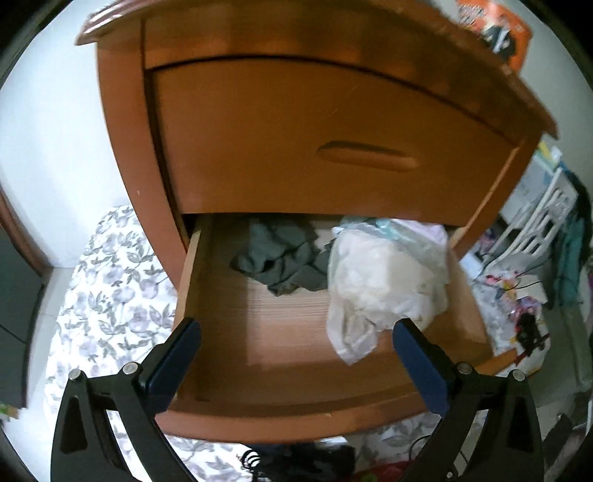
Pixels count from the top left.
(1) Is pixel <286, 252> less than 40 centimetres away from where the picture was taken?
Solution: Yep
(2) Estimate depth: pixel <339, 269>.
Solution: About 28.0 centimetres from the camera.
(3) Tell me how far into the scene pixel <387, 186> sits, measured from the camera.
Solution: It's about 21.1 centimetres away.
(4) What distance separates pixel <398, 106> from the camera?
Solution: Approximately 14.3 centimetres.
